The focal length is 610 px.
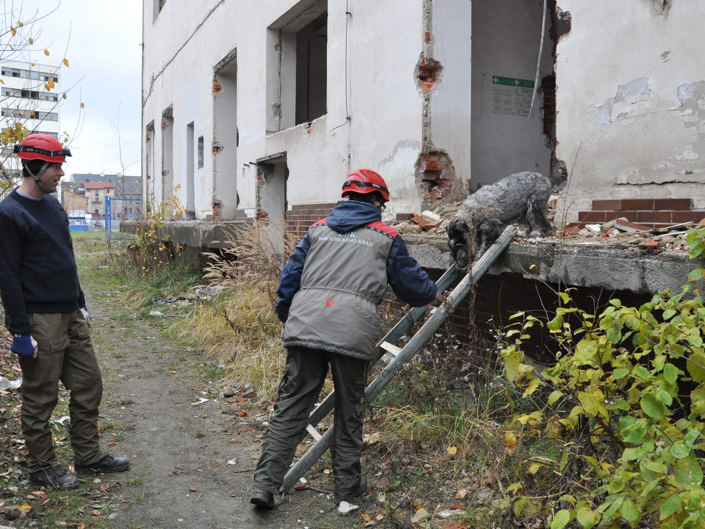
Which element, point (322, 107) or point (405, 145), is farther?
point (322, 107)

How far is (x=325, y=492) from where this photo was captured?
366cm

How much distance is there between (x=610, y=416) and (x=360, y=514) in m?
1.43

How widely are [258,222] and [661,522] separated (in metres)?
7.87

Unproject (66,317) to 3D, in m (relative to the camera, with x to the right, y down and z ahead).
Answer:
(-1.73, 0.32, 3.66)

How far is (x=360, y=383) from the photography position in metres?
3.47

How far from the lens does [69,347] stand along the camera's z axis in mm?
3722

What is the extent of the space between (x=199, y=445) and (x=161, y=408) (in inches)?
38.3

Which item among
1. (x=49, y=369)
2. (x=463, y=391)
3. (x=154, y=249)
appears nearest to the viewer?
(x=49, y=369)

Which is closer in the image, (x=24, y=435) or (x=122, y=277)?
(x=24, y=435)

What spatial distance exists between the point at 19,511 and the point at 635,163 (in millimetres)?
4309

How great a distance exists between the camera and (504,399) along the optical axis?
4.33 m

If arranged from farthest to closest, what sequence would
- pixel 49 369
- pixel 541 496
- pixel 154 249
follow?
1. pixel 154 249
2. pixel 49 369
3. pixel 541 496

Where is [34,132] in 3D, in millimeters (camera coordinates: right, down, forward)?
(-2825, -1174, 5346)

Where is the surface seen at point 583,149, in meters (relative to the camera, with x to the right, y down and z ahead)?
(1.71, -0.85, 4.53)

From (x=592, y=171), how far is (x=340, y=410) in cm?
256

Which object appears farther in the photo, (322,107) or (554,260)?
(322,107)

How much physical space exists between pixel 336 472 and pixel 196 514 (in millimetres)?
814

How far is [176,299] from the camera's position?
995 cm

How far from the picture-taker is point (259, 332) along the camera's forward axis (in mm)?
6744

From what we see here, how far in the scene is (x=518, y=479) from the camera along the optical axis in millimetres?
3291

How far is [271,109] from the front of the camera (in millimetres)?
9322

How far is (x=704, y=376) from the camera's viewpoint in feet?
9.01
